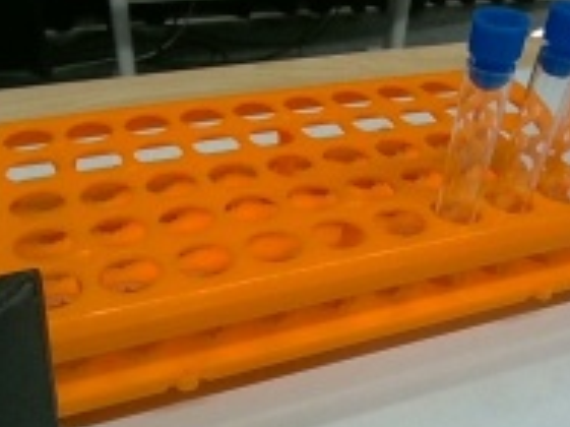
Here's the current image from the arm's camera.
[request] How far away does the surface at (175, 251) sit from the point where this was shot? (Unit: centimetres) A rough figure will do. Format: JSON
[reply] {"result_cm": 21}
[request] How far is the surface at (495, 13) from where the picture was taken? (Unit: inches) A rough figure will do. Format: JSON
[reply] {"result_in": 8}
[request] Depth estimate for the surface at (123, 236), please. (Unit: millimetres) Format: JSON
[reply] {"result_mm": 218}
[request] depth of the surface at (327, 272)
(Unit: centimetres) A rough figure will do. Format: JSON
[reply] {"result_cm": 21}
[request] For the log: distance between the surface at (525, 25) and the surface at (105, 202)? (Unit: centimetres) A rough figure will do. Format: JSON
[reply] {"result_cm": 15}
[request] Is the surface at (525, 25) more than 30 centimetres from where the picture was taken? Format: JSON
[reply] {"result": false}
